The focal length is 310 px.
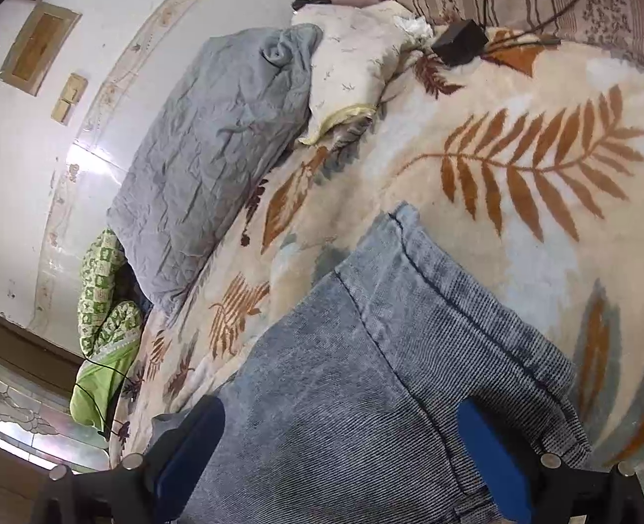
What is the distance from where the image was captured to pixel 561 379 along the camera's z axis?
2.87 inches

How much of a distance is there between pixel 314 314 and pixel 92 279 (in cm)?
80.3

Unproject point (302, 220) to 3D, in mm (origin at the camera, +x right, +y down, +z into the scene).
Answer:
(-17, -37, 271)

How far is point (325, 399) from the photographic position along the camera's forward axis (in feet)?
0.515

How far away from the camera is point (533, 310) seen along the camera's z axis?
115 millimetres

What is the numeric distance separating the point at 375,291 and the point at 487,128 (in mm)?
153

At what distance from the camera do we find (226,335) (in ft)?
1.090

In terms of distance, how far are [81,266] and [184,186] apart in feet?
2.389

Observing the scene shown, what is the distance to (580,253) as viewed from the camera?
4.16 inches

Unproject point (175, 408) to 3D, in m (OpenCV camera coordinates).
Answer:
(-0.209, 0.195, 0.354)

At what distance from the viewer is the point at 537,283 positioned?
119 mm

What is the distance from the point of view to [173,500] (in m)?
0.059

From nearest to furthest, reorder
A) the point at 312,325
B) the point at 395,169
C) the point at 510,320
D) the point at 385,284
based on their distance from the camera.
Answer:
the point at 510,320 → the point at 385,284 → the point at 312,325 → the point at 395,169

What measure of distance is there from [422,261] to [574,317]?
3.01 inches

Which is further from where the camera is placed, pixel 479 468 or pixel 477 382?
pixel 477 382

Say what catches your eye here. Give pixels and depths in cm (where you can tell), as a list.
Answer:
- cream pillow (353, 60): 34.6 cm
- pants (333, 407): 14.9 cm
- black adapter (459, 40)

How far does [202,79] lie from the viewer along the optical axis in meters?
0.504
